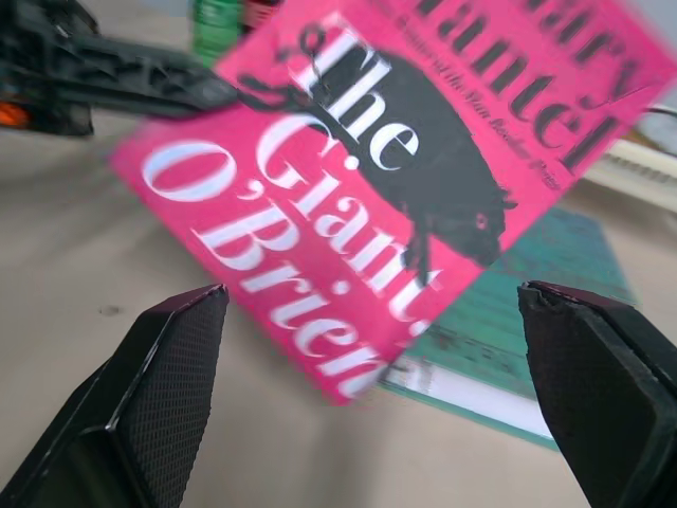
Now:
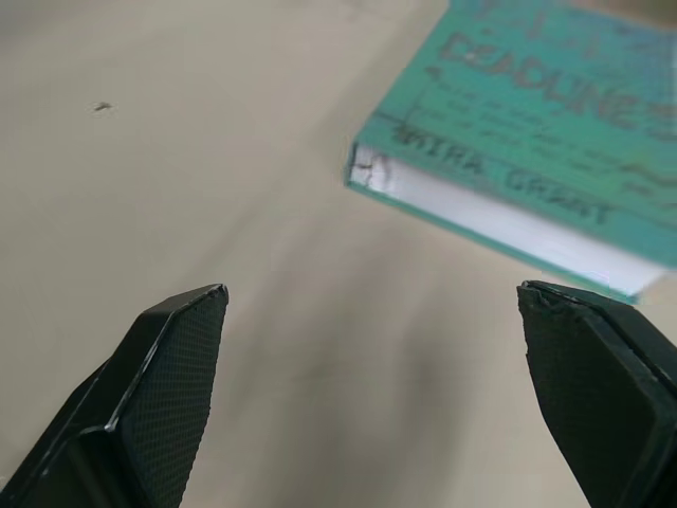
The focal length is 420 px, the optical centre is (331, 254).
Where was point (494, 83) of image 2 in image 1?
[491, 273]
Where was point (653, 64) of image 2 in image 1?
[593, 246]
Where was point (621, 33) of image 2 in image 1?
[560, 218]
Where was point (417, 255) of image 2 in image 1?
[469, 462]
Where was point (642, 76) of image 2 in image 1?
[592, 258]
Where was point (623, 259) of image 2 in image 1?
hidden
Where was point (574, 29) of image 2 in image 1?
hidden
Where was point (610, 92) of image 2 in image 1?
[578, 275]
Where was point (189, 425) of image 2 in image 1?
on the gripper
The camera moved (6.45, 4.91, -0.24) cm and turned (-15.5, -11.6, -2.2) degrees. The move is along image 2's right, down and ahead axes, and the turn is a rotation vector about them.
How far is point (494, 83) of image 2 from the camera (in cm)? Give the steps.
Match in image 1: (491, 273)
Lens distortion: small
With the camera's turn undone = (491, 273) rotated by (15.5, 11.6, 2.2) degrees = (605, 162)
Disparity in x = 605 - 494 = 111 px
Pixels from centre = 605 - 331 = 274 px
Depth = (focal length * move right - pixels from centre * move ahead) / disparity = (420 * 6.45 - 274 * (-0.24)) / 111 = (2709 - (-65.76)) / 111 = 2774.76 / 111 = 25.0 cm
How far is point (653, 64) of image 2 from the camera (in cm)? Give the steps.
Match in image 1: (593, 246)
Lens distortion: small
With the camera's turn undone = (593, 246) rotated by (15.5, 11.6, 2.2) degrees = (749, 131)
Disparity in x = 749 - 653 = 96 px
Pixels from centre = 749 - 331 = 418 px
Depth = (focal length * move right - pixels from centre * move ahead) / disparity = (420 * 6.45 - 418 * (-0.24)) / 96 = (2709 - (-100.32)) / 96 = 2809.32 / 96 = 29.3 cm
